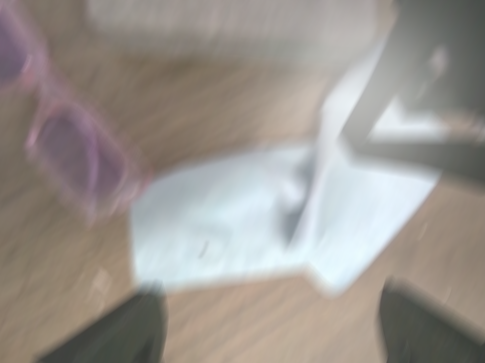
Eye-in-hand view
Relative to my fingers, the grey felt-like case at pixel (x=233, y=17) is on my left.
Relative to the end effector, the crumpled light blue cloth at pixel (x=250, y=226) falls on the left.
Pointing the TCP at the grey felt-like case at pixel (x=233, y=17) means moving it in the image up.
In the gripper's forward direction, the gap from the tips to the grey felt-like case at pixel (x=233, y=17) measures 12.9 cm.
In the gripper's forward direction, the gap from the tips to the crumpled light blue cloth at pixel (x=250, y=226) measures 10.6 cm.
